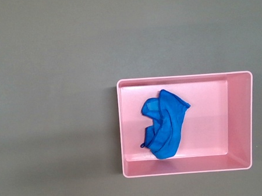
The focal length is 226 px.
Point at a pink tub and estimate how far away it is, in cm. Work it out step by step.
Location: (238, 122)
Edges: (120, 128), (251, 120)
Size in pixels = sqrt((251 - 120)^2 + (128 - 120)^2) = 131 px
Real size ≈ 33.5 cm
Depth = focal length * real size / size in pixels = 226 * 33.5 / 131 = 57.8 cm
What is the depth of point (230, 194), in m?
0.668
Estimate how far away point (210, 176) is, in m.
0.661
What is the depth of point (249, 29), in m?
0.605
